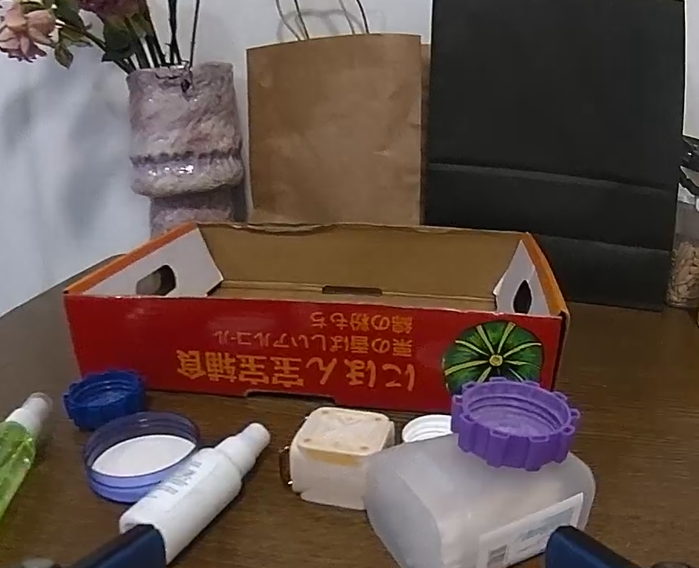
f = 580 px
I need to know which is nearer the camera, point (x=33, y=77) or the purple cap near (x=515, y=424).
The purple cap near (x=515, y=424).
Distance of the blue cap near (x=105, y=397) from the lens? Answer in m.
0.353 metres.
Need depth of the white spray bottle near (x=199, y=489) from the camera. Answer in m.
0.241 metres.
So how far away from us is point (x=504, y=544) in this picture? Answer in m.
0.205 metres.
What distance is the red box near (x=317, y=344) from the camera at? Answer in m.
0.347 metres.
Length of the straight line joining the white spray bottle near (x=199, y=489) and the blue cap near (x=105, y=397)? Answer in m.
0.147 metres.
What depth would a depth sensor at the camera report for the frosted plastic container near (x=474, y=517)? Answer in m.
0.201 metres.
